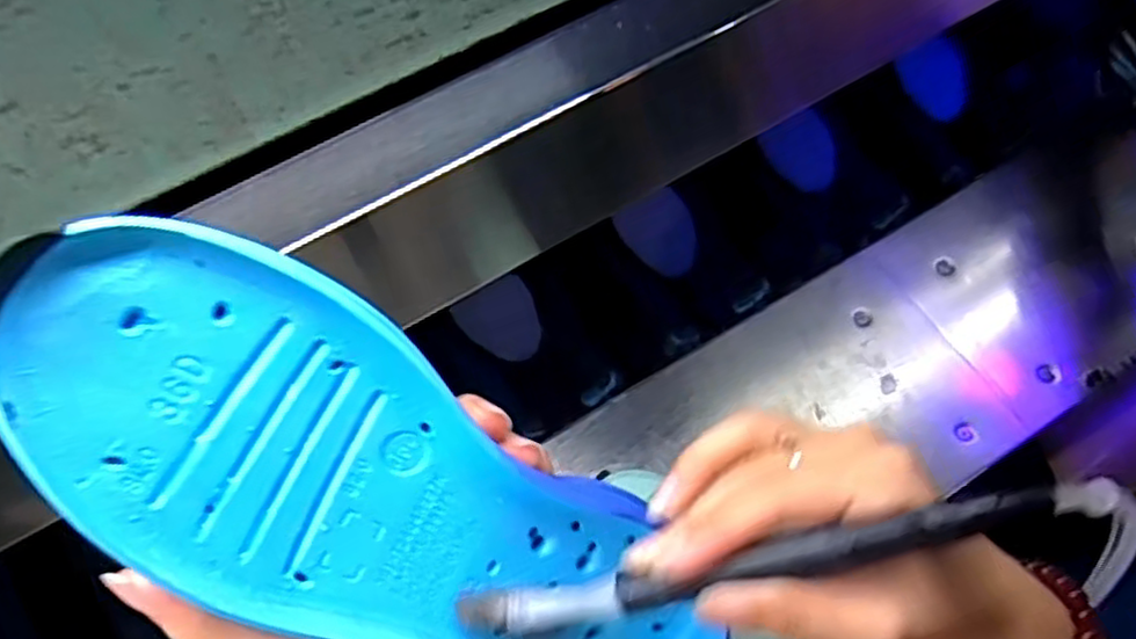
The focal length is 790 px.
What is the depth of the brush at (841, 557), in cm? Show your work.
Opposite edges: (459, 600), (1131, 561)
Actual size parallel to the image plane ~ 20.6 cm
Size in pixels = sqrt((1131 - 459)**2 + (600 - 561)**2) = 673 px
Distance = focal length * actual size / size in pixels = 790 * 20.6 / 673 = 24.2 cm
